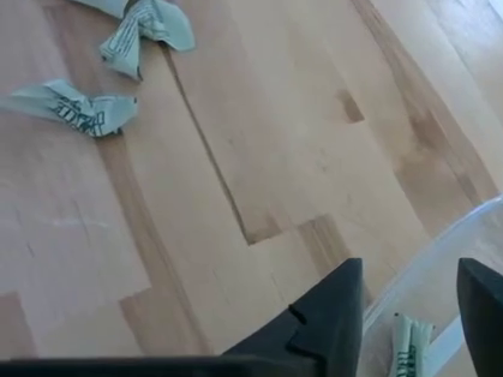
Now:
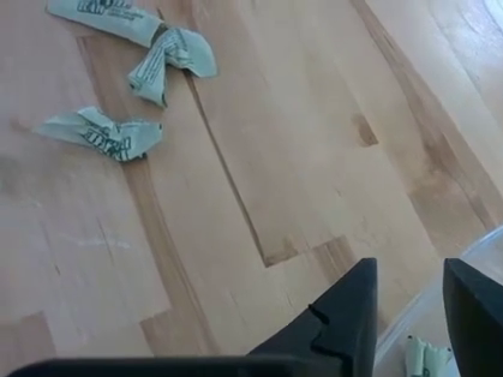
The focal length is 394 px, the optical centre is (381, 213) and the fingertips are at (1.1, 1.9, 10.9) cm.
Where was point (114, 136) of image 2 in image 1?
[86, 110]
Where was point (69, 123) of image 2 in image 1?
[37, 96]
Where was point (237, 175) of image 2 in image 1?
[218, 152]
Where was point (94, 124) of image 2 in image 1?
[64, 97]
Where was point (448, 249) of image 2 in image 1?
[434, 226]
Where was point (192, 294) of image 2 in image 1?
[173, 273]
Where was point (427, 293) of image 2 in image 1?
[414, 268]
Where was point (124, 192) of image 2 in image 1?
[99, 169]
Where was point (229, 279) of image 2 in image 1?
[211, 257]
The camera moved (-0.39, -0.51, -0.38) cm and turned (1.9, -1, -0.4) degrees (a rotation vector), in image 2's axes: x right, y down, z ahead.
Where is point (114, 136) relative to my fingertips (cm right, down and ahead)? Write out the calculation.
Same point in image 1: (86, 110)
Lens distortion: small, but the point shifts too little to triangulate reliably
Depth ≈ 18.5 cm
Right of the camera ≈ -12.7 cm
Down from the camera ≈ -3.7 cm
Offset = (right, down, depth) - fingertips = (-12.7, -3.7, 18.5) - (1.1, 1.9, 10.9) = (-13.8, -5.6, 7.6) cm
If I closed now, would that point be between the fingertips? no
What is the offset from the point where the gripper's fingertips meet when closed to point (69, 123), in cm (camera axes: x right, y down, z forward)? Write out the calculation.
Same point in image 1: (37, 96)
Lens distortion: small
With the camera's turn undone = (37, 96) rotated by (-1.9, 1, 0.4) degrees = (53, 109)
Disparity in x = 53 - 69 = -16 px
Pixels from centre = 53 - 381 = -328 px
Depth = (focal length × move right - pixels from centre × move ahead) / disparity = (394 × (-0.39) - (-328) × (-0.38)) / (-16) = (-153.66 - 124.64) / (-16) = -278.3 / (-16) = 17.4 cm
Right of the camera ≈ -14.0 cm
Down from the camera ≈ -4.1 cm
Offset = (right, down, depth) - fingertips = (-14.0, -4.1, 17.4) - (1.1, 1.9, 10.9) = (-15.1, -6.0, 6.5) cm
If I closed now, would that point be between the fingertips? no
